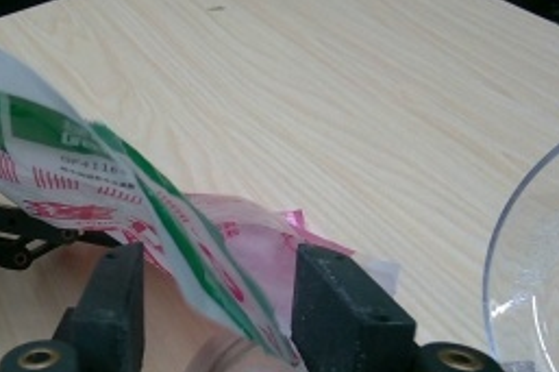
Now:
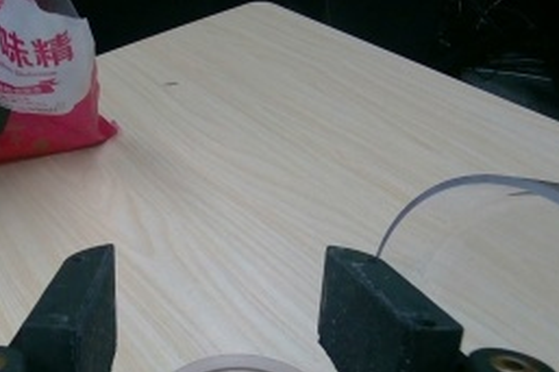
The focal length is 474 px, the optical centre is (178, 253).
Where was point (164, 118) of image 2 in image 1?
[208, 45]
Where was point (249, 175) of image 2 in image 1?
[301, 112]
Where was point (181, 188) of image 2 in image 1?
[226, 122]
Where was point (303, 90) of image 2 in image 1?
[364, 22]
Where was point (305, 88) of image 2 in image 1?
[367, 20]
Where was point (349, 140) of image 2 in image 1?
[414, 80]
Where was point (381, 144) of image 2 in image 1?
[451, 87]
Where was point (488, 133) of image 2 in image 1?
out of view
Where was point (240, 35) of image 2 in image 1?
out of view
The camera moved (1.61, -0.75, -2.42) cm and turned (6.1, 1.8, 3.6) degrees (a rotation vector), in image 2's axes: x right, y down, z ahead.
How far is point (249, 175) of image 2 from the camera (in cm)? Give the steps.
Match in image 1: (301, 112)
Lens distortion: small
Corrected for the turn = (301, 112) rotated by (-6.1, -1.8, -3.6) degrees = (275, 160)
Disparity in x = 275 - 249 = 26 px
Pixels from centre = 275 - 178 = 97 px
Depth = (focal length × move right - pixels from centre × move ahead) / disparity = (474 × 1.61 - 97 × (-2.42)) / 26 = (763.14 - (-234.74)) / 26 = 997.88 / 26 = 38.4 cm
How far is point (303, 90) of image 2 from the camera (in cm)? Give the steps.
Match in image 1: (364, 22)
Lens distortion: small
Corrected for the turn = (364, 22) rotated by (-6.1, -1.8, -3.6) degrees = (327, 74)
Disparity in x = 327 - 303 = 24 px
Pixels from centre = 327 - 178 = 149 px
Depth = (focal length × move right - pixels from centre × move ahead) / disparity = (474 × 1.61 - 149 × (-2.42)) / 24 = (763.14 - (-360.58)) / 24 = 1123.72 / 24 = 46.8 cm
